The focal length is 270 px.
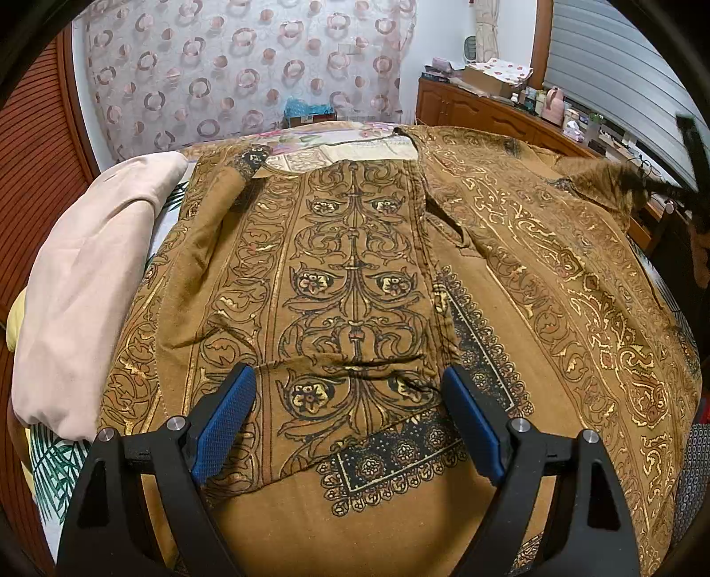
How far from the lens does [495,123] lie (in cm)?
112.7

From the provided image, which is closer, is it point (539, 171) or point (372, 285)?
point (372, 285)

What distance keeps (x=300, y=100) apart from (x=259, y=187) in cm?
175.9

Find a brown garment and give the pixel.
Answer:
(355,275)

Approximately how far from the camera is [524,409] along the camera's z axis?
103mm

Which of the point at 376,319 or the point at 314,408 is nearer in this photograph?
the point at 314,408

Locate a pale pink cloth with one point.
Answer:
(89, 284)

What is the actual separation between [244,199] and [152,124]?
1.85 metres

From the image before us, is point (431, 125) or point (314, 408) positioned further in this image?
point (431, 125)

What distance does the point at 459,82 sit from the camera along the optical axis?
123.5 cm

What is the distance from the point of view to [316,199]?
0.20m

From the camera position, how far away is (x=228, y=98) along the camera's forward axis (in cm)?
126.5

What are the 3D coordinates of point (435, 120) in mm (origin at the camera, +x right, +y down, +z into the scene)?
(624, -1270, 1581)

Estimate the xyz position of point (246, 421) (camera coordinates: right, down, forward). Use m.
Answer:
(-0.042, 0.051, 0.100)

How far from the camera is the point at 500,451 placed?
6.0 centimetres

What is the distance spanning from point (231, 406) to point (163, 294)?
8.5cm

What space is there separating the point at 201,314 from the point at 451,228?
16.7 centimetres

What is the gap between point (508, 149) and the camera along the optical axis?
30.5 cm

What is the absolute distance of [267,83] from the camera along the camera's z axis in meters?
1.29

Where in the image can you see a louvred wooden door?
(40, 177)
